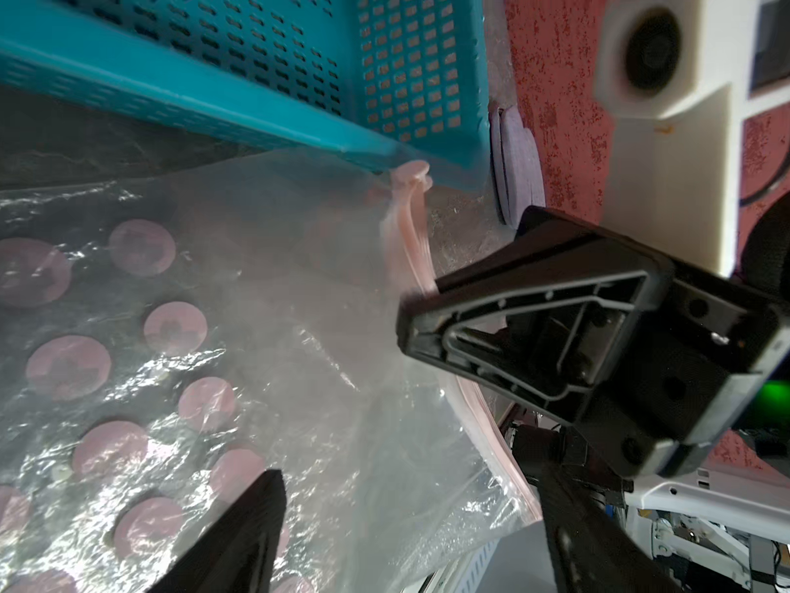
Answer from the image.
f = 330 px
Right or left: which way to slide the gripper toward the teal perforated plastic basket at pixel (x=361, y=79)? left
Give the up/down error between the gripper's forward axis and the teal perforated plastic basket, measured in the wrist camera view. A rough figure will do. up by 11 centimeters
Report the distance the teal perforated plastic basket lies ahead of the fingertips along the gripper's heading. A rough figure will do. 26 centimeters
